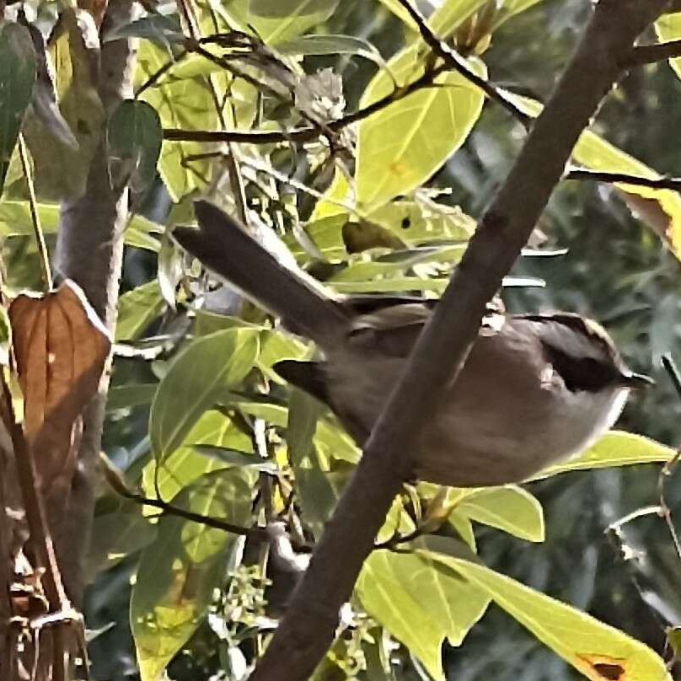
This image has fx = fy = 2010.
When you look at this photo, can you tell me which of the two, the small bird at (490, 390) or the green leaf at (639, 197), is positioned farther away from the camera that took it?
My answer is the small bird.
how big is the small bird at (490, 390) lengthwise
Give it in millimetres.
It comes to about 120 millimetres.
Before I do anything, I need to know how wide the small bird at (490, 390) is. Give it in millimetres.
The small bird at (490, 390): about 45 millimetres.
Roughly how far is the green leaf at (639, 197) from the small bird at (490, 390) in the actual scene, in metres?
Estimated: 0.093 metres.
